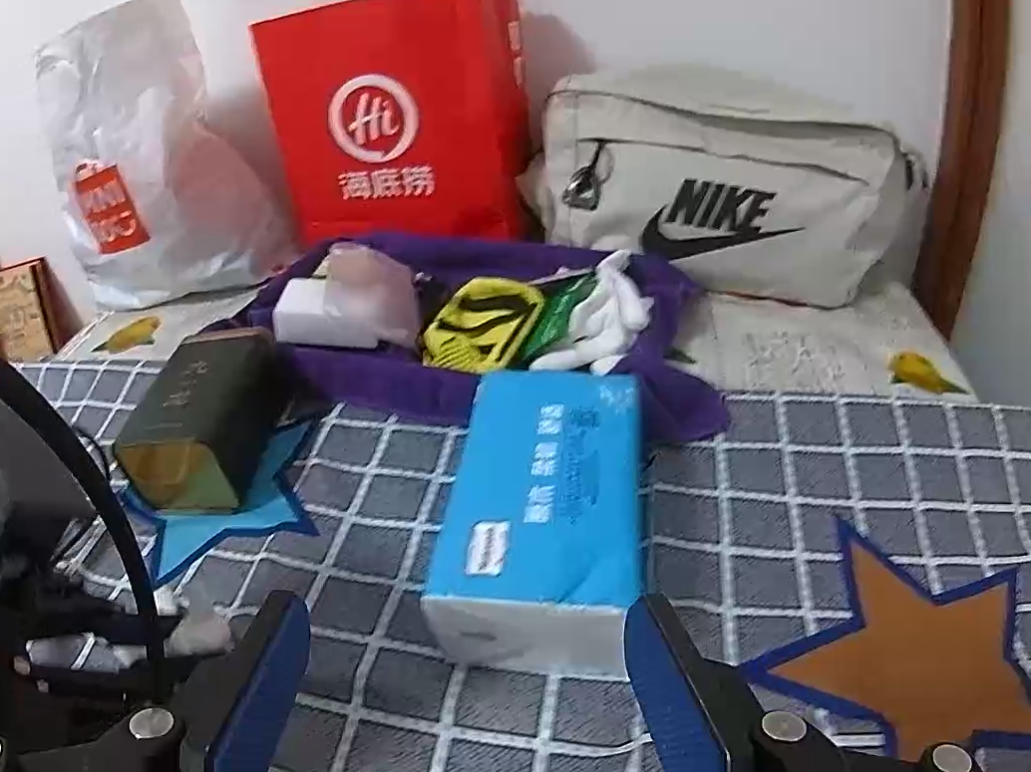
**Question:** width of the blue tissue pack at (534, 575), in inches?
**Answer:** 3.4

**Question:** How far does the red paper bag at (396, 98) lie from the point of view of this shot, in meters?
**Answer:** 0.480

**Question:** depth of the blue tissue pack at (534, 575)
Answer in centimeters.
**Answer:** 24.1

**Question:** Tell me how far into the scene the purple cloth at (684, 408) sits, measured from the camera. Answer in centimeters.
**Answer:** 36.5

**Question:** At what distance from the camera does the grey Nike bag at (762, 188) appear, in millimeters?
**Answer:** 446

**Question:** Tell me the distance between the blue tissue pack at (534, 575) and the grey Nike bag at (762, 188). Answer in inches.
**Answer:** 16.0

